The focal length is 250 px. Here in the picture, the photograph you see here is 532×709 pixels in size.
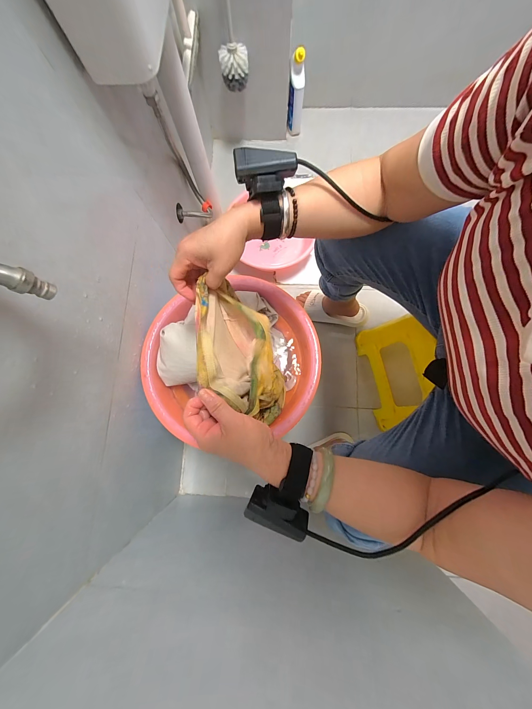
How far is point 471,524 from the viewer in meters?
0.221

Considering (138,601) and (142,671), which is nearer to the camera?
(142,671)

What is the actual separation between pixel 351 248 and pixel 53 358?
446mm

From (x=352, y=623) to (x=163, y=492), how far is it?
52.6 cm

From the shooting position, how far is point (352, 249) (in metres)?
0.388

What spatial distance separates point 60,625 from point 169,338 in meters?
0.410

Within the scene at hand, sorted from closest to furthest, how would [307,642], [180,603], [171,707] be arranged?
[171,707]
[307,642]
[180,603]

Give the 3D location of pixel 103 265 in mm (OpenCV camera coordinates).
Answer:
(-260, -142, 397)

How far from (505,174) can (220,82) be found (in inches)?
40.85

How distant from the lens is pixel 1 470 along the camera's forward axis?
0.897ft

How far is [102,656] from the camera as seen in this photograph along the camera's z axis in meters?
0.283

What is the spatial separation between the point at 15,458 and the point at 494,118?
1.797 ft

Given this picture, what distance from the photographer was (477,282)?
0.692 ft

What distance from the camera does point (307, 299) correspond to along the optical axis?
79.6cm

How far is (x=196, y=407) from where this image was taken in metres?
0.290

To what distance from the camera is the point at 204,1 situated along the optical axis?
62.6 centimetres

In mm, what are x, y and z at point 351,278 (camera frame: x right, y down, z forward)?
(156, -138, 451)

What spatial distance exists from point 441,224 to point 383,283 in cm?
11.1

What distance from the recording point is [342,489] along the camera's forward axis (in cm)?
27.4

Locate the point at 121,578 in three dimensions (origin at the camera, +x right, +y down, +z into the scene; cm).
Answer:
(-23.2, 36.0, 39.8)

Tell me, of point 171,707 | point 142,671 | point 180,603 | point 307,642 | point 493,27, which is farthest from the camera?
point 493,27

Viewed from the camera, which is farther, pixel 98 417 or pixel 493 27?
pixel 493 27

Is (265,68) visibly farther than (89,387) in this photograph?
Yes
